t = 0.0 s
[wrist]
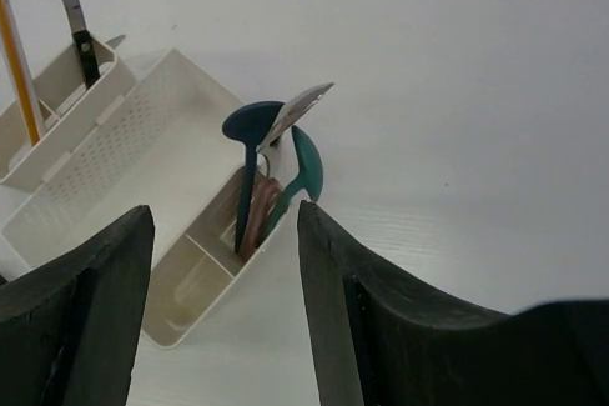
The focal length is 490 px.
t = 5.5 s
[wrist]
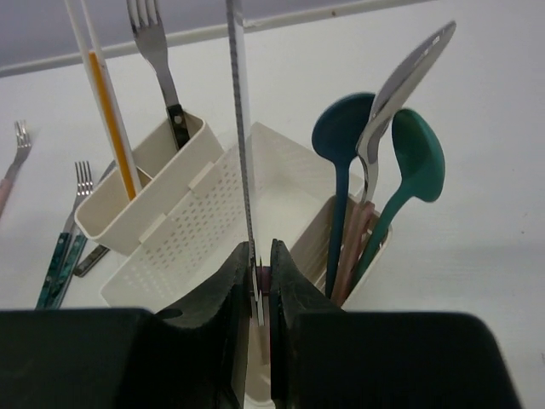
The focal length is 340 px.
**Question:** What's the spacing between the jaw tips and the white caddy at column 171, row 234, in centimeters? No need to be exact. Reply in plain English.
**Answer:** Straight-line range from the fingertips to the white caddy at column 171, row 234: 17cm.

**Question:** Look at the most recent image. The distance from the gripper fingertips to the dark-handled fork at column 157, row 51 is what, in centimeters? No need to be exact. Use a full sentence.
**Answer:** The dark-handled fork at column 157, row 51 lies roughly 20cm from the fingertips.

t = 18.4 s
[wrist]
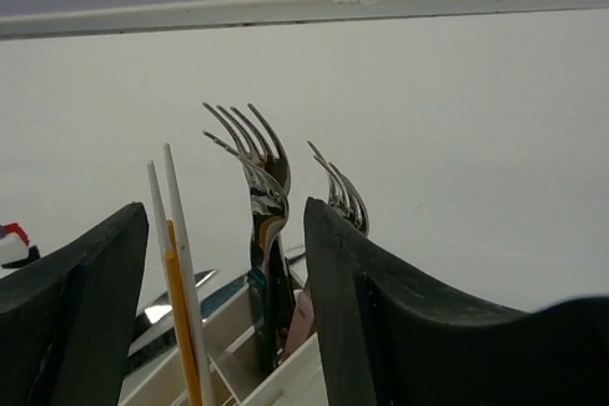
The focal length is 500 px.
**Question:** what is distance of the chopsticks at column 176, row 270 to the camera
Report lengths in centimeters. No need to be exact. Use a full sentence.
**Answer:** The estimated depth of the chopsticks at column 176, row 270 from the camera is 21cm.

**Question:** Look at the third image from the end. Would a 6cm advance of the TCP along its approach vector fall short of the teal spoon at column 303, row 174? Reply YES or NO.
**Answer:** YES.

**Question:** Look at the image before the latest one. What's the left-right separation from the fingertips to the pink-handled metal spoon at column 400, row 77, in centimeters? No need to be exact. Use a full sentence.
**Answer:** In the left-right direction, the pink-handled metal spoon at column 400, row 77 is displaced from the claw by 5cm right.

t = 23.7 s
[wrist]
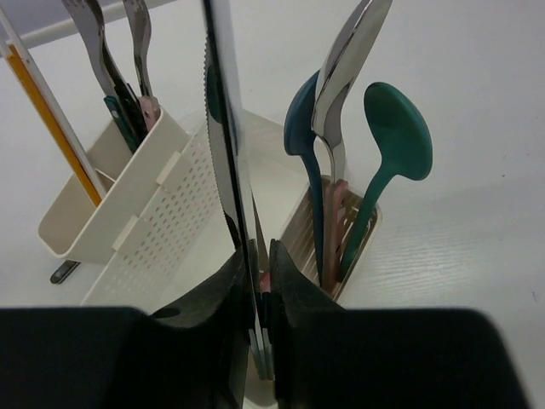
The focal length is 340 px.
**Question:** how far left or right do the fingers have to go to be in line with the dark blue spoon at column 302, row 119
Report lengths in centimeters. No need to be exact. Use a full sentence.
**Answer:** The horizontal offset in the image from the tool tip to the dark blue spoon at column 302, row 119 is 2cm right.

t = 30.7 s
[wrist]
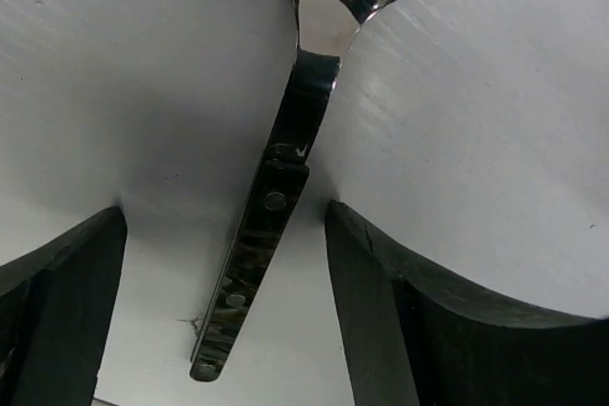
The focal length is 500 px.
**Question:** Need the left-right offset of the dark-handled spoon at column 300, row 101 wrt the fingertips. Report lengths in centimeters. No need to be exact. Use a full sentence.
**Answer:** The left/right gap between the gripper fingers and the dark-handled spoon at column 300, row 101 measures 2cm right.

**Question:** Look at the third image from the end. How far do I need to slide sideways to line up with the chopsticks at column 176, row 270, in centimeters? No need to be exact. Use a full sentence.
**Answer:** Compared with the fingertips, the chopsticks at column 176, row 270 sit off to the side by 2cm left.

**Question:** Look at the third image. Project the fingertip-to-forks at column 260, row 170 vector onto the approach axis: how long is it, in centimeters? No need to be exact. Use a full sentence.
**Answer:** The forward offset of the forks at column 260, row 170 from the gripper's fingertips along the gripper's axis is 5cm.

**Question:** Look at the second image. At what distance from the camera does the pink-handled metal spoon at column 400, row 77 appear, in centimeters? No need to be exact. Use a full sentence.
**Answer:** The photo places the pink-handled metal spoon at column 400, row 77 at a depth of 13cm.

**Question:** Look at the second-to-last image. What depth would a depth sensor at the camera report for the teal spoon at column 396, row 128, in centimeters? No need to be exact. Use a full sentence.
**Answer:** The z-distance from the camera to the teal spoon at column 396, row 128 is 13cm.

